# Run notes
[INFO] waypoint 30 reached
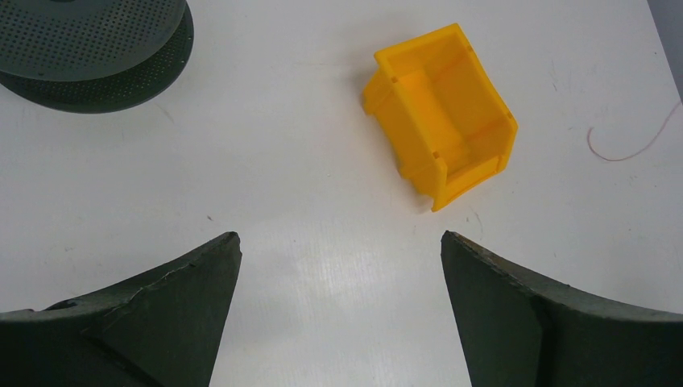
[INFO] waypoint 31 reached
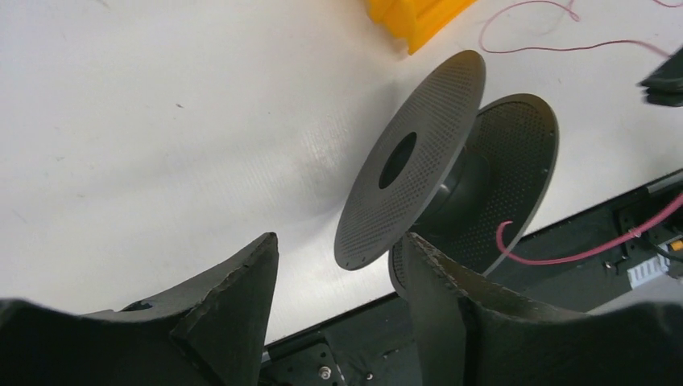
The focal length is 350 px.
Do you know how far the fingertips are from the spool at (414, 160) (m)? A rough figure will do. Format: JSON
{"estimate_m": 0.12}

